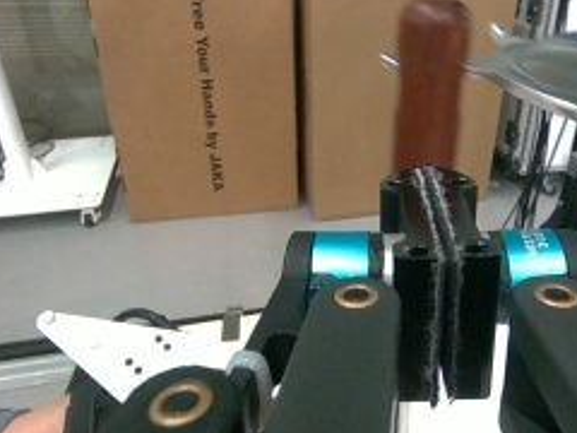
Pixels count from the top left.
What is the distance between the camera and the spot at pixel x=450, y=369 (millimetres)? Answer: around 87mm
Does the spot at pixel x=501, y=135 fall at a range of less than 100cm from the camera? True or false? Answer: false
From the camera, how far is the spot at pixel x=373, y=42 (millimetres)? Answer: around 1694mm
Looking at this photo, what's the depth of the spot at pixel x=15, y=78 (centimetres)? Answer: around 253.0cm
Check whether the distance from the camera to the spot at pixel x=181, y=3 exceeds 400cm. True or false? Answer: false
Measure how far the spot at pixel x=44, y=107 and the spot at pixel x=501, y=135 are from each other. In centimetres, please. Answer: around 210.8cm
